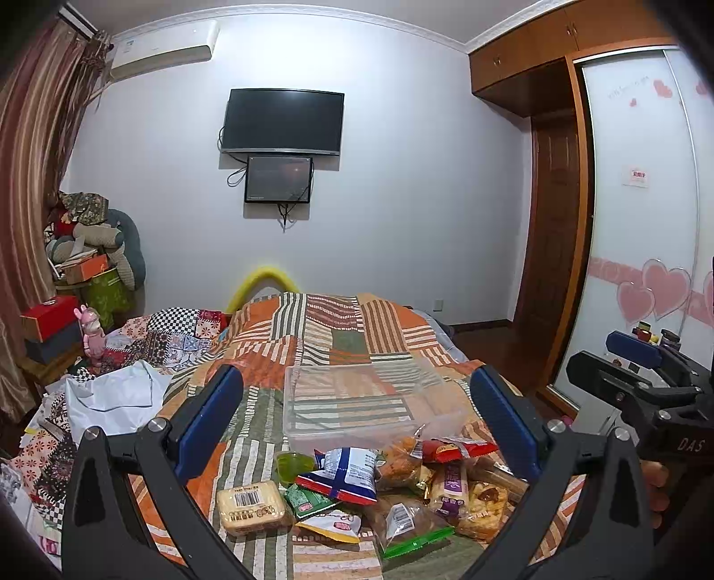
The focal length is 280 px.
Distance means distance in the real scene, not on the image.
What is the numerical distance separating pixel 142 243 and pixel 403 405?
6.025 feet

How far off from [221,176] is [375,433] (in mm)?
1669

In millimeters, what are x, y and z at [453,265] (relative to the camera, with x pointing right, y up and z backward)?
(749, 178, -2066)

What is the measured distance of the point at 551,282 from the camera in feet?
6.041

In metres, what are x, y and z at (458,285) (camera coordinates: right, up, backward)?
(0.815, 0.021, -2.135)

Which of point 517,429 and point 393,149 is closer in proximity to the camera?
point 517,429

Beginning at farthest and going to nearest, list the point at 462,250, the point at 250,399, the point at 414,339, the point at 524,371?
the point at 462,250 > the point at 524,371 > the point at 414,339 > the point at 250,399

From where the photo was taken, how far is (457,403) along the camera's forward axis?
0.455 m

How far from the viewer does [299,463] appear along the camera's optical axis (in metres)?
0.286

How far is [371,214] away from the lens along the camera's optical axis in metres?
1.777

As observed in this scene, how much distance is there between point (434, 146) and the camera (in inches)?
68.87

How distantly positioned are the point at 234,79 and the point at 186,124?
0.427 m

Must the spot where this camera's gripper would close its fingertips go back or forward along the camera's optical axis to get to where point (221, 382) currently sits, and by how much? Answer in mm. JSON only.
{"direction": "back", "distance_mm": 35}

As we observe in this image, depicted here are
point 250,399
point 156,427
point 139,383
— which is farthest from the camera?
point 139,383

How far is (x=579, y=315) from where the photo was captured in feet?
3.622

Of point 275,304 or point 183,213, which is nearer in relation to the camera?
point 275,304

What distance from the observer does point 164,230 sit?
4.656 ft

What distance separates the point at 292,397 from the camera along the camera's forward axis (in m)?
0.471

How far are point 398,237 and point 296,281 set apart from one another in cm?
76.2

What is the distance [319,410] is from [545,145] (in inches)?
101.39

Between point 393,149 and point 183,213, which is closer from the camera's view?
point 183,213

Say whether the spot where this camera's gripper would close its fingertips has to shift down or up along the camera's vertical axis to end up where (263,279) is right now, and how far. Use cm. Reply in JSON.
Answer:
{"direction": "up", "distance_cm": 9.3}

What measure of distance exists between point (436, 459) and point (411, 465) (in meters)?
0.030

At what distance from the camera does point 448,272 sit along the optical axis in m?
2.074

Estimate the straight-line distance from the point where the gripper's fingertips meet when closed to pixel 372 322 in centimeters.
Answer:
79.7

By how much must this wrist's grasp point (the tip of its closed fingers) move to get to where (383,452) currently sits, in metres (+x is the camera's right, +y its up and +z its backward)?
(0.030, -0.157, -0.148)

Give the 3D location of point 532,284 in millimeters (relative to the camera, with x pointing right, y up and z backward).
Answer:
(1524, 30, -2057)
